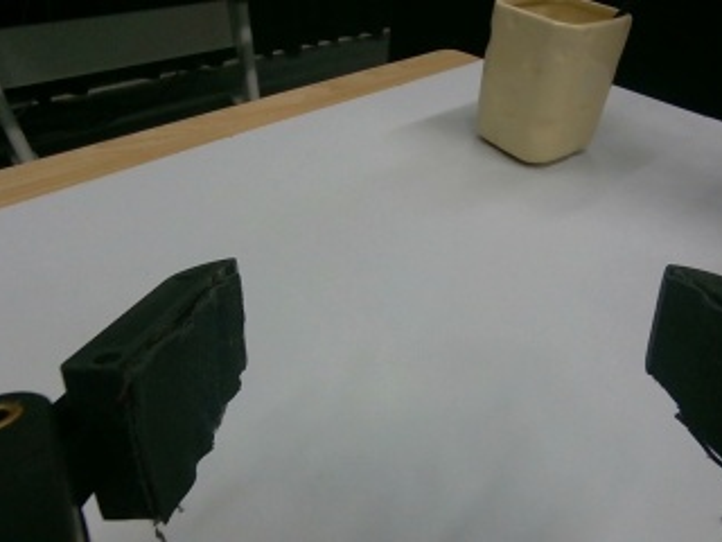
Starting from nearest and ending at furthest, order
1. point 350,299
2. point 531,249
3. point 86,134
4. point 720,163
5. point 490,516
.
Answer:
1. point 490,516
2. point 350,299
3. point 531,249
4. point 720,163
5. point 86,134

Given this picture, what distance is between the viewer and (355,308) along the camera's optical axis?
0.273 m

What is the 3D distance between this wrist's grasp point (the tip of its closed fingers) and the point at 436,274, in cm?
18.5

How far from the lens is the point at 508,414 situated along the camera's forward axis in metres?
0.221

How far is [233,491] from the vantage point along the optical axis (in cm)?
19.7

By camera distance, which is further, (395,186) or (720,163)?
(720,163)

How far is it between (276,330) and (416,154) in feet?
0.711

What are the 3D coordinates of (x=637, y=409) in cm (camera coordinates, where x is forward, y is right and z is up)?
(22.3, 13.2, -6.6)

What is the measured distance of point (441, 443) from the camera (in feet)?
0.692

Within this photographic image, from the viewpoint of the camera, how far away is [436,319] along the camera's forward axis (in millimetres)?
267

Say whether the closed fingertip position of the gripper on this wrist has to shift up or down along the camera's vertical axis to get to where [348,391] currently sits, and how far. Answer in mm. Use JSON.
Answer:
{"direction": "down", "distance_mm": 49}

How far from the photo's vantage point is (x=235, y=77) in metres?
2.152

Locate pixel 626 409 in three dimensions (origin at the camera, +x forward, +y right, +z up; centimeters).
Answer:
(22.3, 12.7, -6.6)

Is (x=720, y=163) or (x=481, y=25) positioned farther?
(x=481, y=25)

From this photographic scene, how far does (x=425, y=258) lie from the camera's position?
30.6cm

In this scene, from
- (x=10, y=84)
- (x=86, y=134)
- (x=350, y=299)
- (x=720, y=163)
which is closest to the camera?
(x=350, y=299)

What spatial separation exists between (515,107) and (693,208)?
15.8 centimetres

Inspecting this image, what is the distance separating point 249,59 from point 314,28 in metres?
0.770

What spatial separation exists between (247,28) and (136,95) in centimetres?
57.6

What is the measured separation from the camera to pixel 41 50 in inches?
57.20

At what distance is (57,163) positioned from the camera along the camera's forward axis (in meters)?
0.427

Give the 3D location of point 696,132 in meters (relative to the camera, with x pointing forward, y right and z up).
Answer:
(0.456, 0.332, 0.138)

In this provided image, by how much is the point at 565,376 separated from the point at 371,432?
10.2cm

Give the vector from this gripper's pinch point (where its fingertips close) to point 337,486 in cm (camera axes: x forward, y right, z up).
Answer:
(8.5, -2.8, -7.9)

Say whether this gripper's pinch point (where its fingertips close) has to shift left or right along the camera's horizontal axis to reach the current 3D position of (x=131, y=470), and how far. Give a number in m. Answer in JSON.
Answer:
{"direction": "left", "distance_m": 0.049}

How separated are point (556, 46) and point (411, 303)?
0.698ft

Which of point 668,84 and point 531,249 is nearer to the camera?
point 531,249
